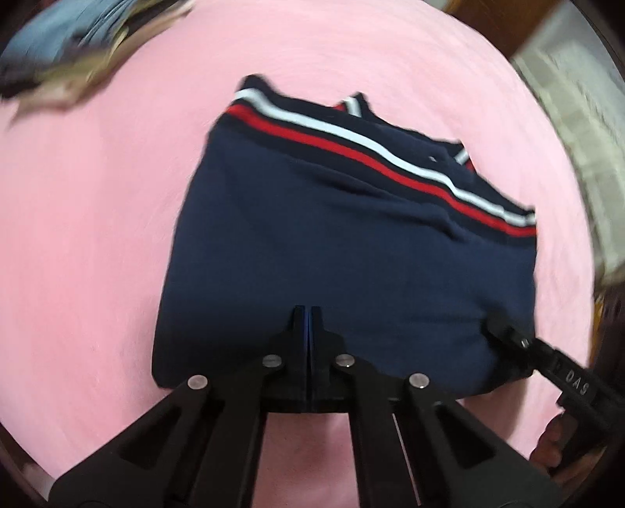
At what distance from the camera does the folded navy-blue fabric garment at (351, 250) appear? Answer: 6 inches
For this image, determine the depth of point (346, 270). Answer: 6 inches
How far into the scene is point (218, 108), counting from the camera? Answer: 7 inches
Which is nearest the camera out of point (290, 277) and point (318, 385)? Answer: point (318, 385)
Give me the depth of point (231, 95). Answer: 7 inches
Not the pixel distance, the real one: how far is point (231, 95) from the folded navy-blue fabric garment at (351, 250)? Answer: 7 inches
